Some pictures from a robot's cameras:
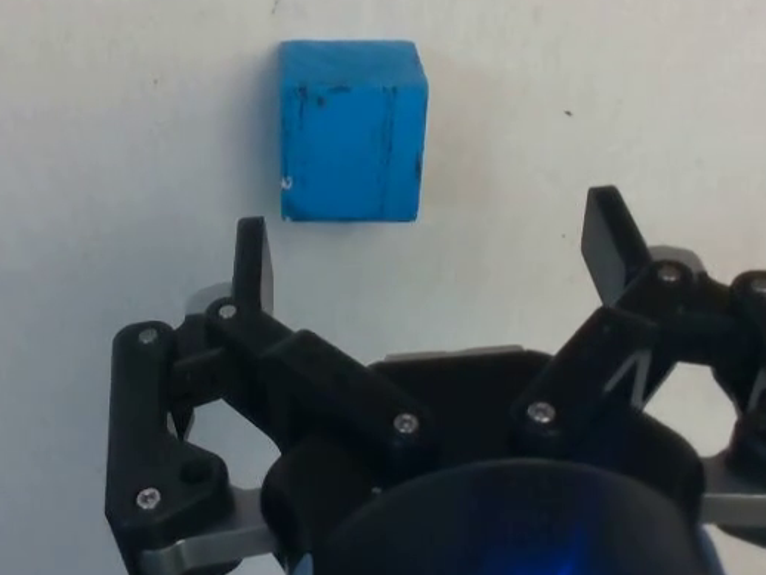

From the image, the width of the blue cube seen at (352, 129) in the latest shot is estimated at 2 inches.
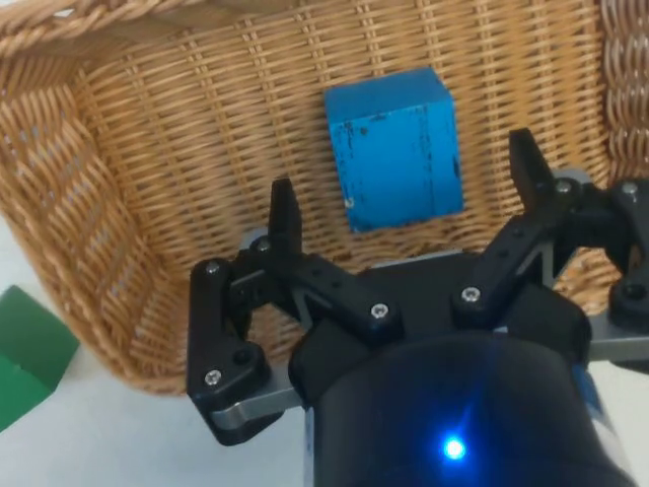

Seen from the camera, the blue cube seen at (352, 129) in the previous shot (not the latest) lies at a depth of 12 inches.
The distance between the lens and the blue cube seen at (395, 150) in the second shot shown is 10 inches.
